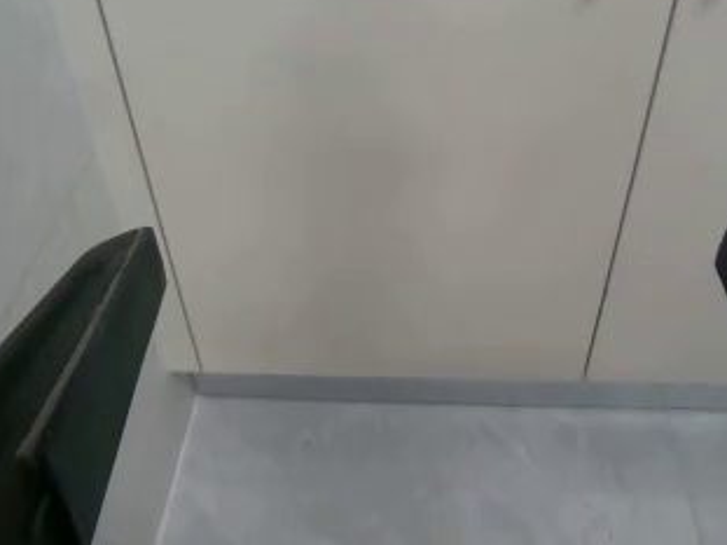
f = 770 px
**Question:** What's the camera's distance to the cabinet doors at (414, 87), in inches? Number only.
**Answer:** 21.3

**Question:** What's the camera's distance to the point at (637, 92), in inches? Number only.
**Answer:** 21.3

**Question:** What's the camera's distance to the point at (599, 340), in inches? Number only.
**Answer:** 28.1

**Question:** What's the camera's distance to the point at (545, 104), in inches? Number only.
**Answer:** 21.5

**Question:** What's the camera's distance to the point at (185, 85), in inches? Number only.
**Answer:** 21.5

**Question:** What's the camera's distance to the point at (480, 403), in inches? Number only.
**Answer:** 34.5

